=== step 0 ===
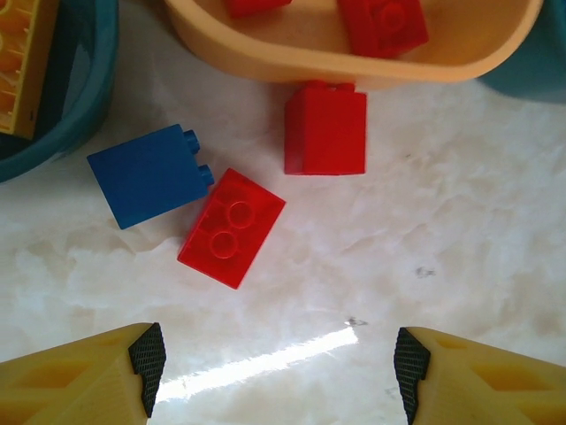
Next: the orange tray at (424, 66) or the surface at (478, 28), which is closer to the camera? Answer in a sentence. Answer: Of the orange tray at (424, 66) and the surface at (478, 28), the lower depth value goes to the orange tray at (424, 66).
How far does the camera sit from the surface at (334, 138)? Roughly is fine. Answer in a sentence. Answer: Measured from the camera, the surface at (334, 138) is 161 millimetres away.
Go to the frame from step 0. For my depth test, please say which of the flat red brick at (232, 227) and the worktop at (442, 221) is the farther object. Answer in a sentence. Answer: For the flat red brick at (232, 227) versus the worktop at (442, 221), the deeper object is the worktop.
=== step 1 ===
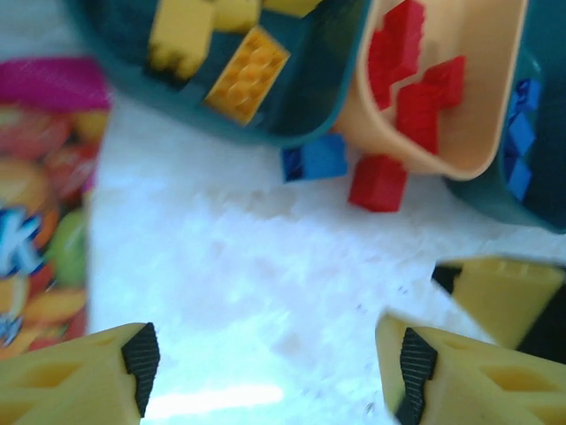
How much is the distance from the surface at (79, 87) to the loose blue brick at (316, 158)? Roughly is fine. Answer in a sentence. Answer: The real-world distance between the surface at (79, 87) and the loose blue brick at (316, 158) is approximately 155 millimetres.
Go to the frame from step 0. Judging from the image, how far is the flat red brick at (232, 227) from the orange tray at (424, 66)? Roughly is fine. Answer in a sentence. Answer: Between the flat red brick at (232, 227) and the orange tray at (424, 66), the distance is 103 millimetres.
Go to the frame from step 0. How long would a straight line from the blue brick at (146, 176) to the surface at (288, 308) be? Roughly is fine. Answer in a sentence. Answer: Going straight from the blue brick at (146, 176) to the surface at (288, 308) covers 106 millimetres.
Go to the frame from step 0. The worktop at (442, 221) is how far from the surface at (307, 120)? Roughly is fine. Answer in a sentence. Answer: Measured point to point, the surface at (307, 120) and the worktop at (442, 221) are 119 millimetres apart.
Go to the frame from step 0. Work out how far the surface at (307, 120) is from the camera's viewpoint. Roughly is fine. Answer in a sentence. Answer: From the lens, the surface at (307, 120) is about 157 millimetres away.
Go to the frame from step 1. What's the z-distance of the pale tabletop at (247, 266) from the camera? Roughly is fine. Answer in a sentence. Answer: From where the picture was taken, the pale tabletop at (247, 266) is about 265 millimetres away.
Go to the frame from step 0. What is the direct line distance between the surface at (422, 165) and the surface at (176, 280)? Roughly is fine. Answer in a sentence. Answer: A straight line from the surface at (422, 165) to the surface at (176, 280) would be 157 millimetres long.
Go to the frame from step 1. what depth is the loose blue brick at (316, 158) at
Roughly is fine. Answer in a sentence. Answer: Measured from the camera, the loose blue brick at (316, 158) is 256 millimetres away.
